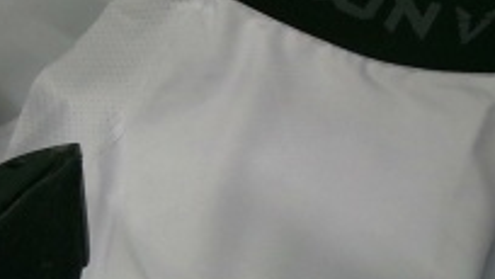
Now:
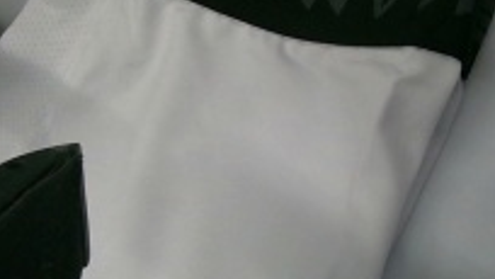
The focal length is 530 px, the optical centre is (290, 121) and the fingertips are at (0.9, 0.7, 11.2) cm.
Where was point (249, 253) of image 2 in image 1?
[333, 272]
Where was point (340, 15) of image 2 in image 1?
[425, 40]
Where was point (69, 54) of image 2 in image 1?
[143, 64]
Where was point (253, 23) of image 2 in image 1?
[336, 42]
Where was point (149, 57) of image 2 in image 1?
[228, 70]
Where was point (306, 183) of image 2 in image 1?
[390, 203]
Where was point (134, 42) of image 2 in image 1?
[213, 55]
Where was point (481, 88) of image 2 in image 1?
out of view
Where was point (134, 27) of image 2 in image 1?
[213, 41]
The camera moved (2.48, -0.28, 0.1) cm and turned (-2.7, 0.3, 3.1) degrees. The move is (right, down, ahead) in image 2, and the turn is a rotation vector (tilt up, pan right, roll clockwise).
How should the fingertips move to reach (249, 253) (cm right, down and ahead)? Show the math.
In image 1: (333, 272)
Lens distortion: small
With the camera's turn undone = (333, 272) rotated by (2.7, -0.3, -3.1) degrees = (337, 243)
Disparity in x = 337 - 249 = 88 px
Pixels from centre = 337 - 290 = 47 px
Depth = (focal length * move right - pixels from centre * move ahead) / disparity = (530 * 2.48 - 47 * 0.1) / 88 = (1314.4 - 4.7) / 88 = 1309.7 / 88 = 14.9 cm
Right of the camera = (x - centre x) * depth / focal length = (249 - 290) * 14.9 / 530 = -1.2 cm
Down from the camera = (y - centre y) * depth / focal length = (253 - 121) * 14.9 / 530 = 3.7 cm
Offset = (right, down, depth) - fingertips = (-1.2, 3.7, 14.9) - (0.9, 0.7, 11.2) = (-2.1, 3.0, 3.7) cm
Would the fingertips close on that exact spot? no
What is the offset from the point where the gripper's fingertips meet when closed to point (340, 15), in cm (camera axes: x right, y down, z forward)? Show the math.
In image 1: (425, 40)
Lens distortion: small
With the camera's turn undone = (425, 40) rotated by (2.7, -0.3, -3.1) degrees = (418, 7)
Disparity in x = 418 - 340 = 78 px
Pixels from centre = 418 - 290 = 128 px
Depth = (focal length * move right - pixels from centre * move ahead) / disparity = (530 * 2.48 - 128 * 0.1) / 78 = (1314.4 - 12.8) / 78 = 1301.6 / 78 = 16.7 cm
Right of the camera = (x - centre x) * depth / focal length = (340 - 290) * 16.7 / 530 = 1.6 cm
Down from the camera = (y - centre y) * depth / focal length = (15 - 121) * 16.7 / 530 = -3.3 cm
Offset = (right, down, depth) - fingertips = (1.6, -3.3, 16.7) - (0.9, 0.7, 11.2) = (0.7, -4.0, 5.5) cm
Would the fingertips close on that exact spot? no
